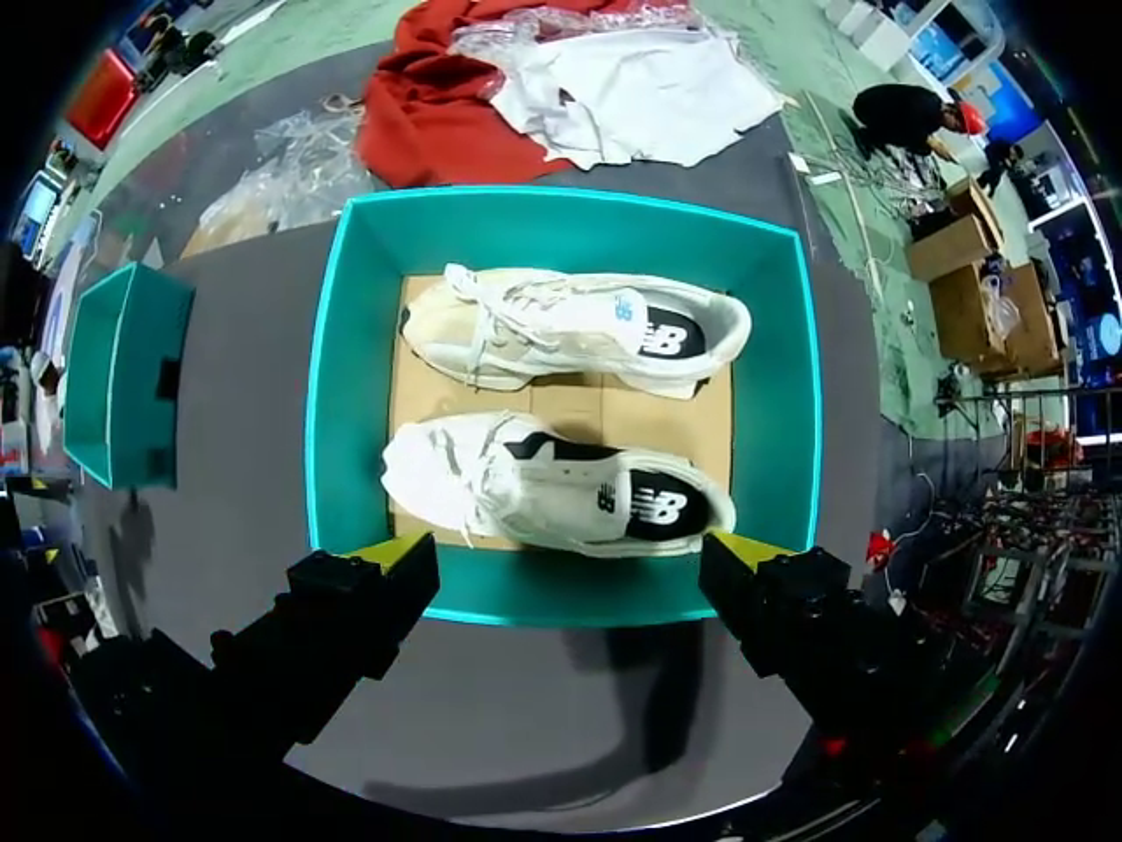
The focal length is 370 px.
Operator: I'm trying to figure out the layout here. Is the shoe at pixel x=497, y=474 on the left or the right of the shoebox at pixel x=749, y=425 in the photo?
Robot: left
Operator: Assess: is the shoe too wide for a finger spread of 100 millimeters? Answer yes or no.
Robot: No.
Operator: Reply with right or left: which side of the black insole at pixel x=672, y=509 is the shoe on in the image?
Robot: left
